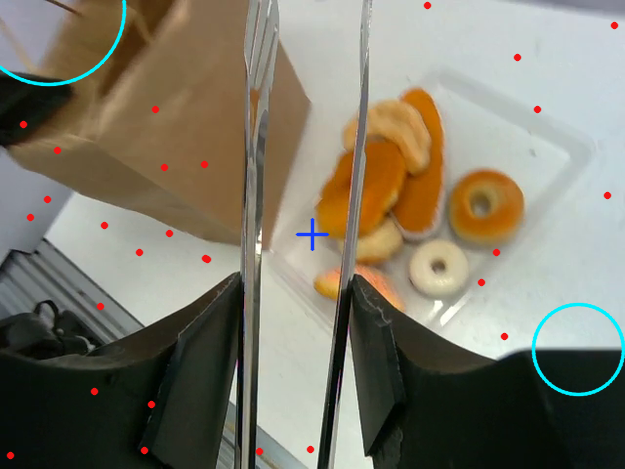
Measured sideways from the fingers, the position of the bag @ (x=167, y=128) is 13 cm left.
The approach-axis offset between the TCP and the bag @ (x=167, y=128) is 22 cm.
